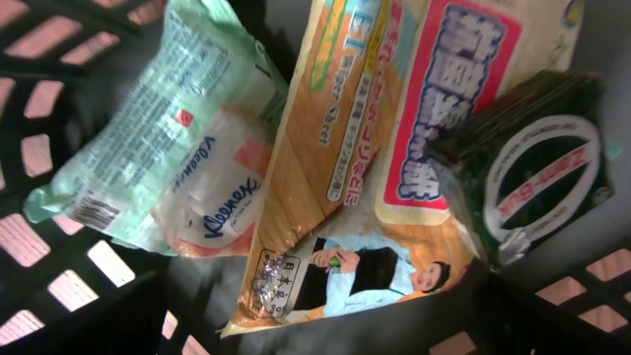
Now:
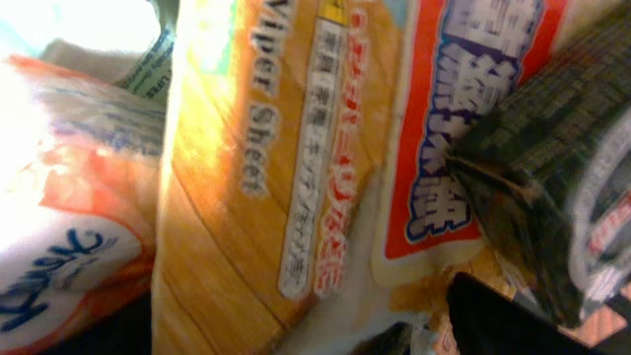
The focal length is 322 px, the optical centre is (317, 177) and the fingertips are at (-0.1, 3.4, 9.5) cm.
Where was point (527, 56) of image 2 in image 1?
[478, 99]
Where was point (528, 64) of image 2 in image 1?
[479, 103]
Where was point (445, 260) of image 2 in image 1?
[423, 219]
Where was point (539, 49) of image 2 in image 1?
[486, 96]
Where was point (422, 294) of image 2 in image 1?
[406, 236]
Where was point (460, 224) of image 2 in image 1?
[434, 197]
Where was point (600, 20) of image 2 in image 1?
[521, 84]
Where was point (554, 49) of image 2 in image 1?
[496, 97]
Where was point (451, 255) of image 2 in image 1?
[427, 217]
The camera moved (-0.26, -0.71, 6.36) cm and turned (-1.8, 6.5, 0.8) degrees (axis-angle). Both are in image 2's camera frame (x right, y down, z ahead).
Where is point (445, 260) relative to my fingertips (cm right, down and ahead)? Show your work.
In image 1: (423, 219)
Lens distortion: small
Without the rotation = (423, 219) rotated by (1.8, -6.5, -0.8) degrees = (384, 206)
Disparity in x = 384 − 445 = -61 px
Pixels from centre = 384 − 317 = 67 px
Depth = (focal length × move right − pixels from centre × move ahead) / disparity = (322 × (-0.26) − 67 × 6.36) / (-61) = (-83.72 − 426.12) / (-61) = -509.84 / (-61) = 8.4 cm
Right of the camera = (x − centre x) × depth / focal length = (445 − 317) × 8.4 / 322 = 3.3 cm
Down from the camera = (y − centre y) × depth / focal length = (260 − 177) × 8.4 / 322 = 2.2 cm
Offset = (right, down, depth) − fingertips = (3.3, 2.2, 8.4) − (-0.1, 3.4, 9.5) = (3.4, -1.2, -1.1) cm
Between the fingers? maybe
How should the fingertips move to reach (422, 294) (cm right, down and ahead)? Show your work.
In image 1: (406, 236)
Lens distortion: small
Without the rotation = (406, 236) rotated by (1.8, -6.5, -0.8) degrees = (368, 223)
Disparity in y = 223 − 294 = -71 px
Pixels from centre = 223 − 177 = 46 px
Depth = (focal length × move down − pixels from centre × move ahead) / disparity = (322 × (-0.71) − 46 × 6.36) / (-71) = (-228.62 − 292.56) / (-71) = -521.18 / (-71) = 7.3 cm
Right of the camera = (x − centre x) × depth / focal length = (422 − 317) × 7.3 / 322 = 2.4 cm
Down from the camera = (y − centre y) × depth / focal length = (294 − 177) × 7.3 / 322 = 2.7 cm
Offset = (right, down, depth) − fingertips = (2.4, 2.7, 7.3) − (-0.1, 3.4, 9.5) = (2.5, -0.7, -2.2) cm
Between the fingers? maybe
